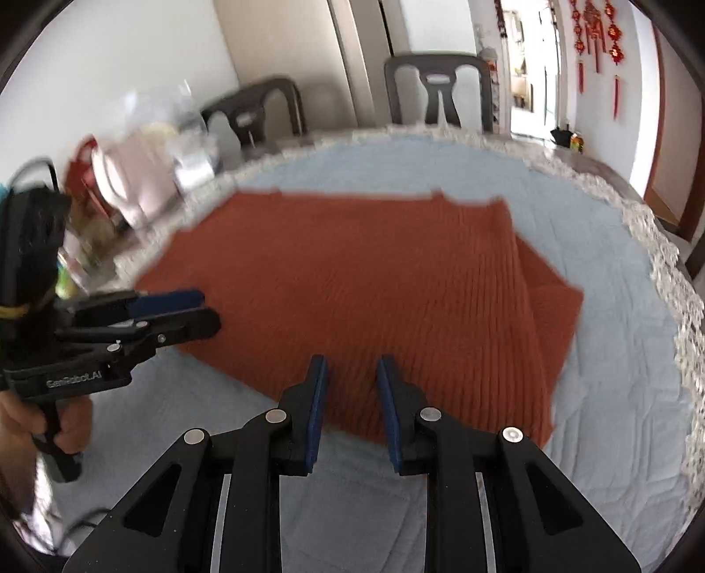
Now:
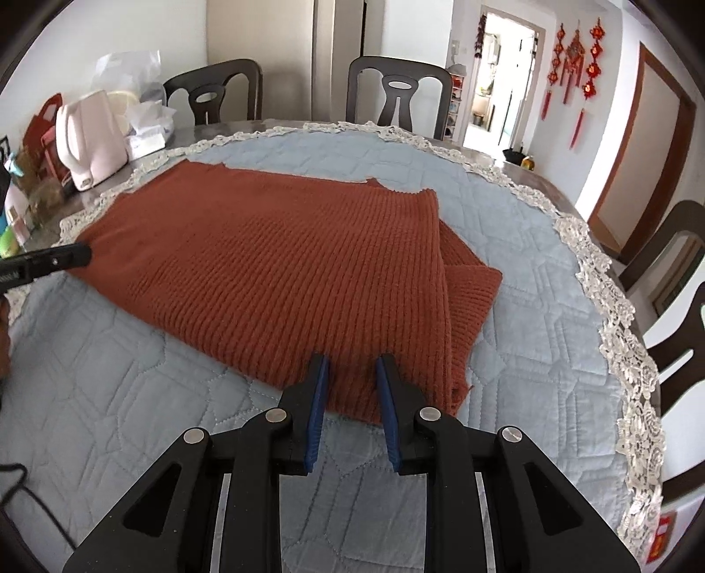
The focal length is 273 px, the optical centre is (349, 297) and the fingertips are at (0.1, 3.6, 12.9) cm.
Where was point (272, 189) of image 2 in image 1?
[334, 213]
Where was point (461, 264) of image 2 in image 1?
[543, 285]
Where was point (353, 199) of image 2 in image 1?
[420, 220]
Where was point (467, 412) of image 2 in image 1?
[550, 449]
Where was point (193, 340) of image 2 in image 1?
[265, 387]
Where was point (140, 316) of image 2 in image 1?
[211, 362]
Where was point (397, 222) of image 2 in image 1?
[473, 242]
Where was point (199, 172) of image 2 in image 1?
[254, 201]
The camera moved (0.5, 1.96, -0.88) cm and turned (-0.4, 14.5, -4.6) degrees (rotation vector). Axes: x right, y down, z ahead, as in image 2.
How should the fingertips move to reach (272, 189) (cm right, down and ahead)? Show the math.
Same point in image 1: (334, 213)
Lens distortion: too large to triangulate
Depth ≈ 20.9 cm
Right of the camera ≈ -6.5 cm
Down from the camera ≈ -9.0 cm
Offset = (right, down, depth) - fingertips = (-6.5, -9.0, 20.9) - (0.1, 3.6, 12.9) = (-6.6, -12.6, 8.0) cm
Is that point where the fingertips would close? no
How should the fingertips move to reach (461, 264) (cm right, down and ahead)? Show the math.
Same point in image 1: (543, 285)
Lens distortion: too large to triangulate
Depth ≈ 16.6 cm
Right of the camera ≈ 7.3 cm
Down from the camera ≈ -2.1 cm
Offset = (right, down, depth) - fingertips = (7.3, -2.1, 16.6) - (0.1, 3.6, 12.9) = (7.2, -5.7, 3.7) cm
Is that point where the fingertips would close? no
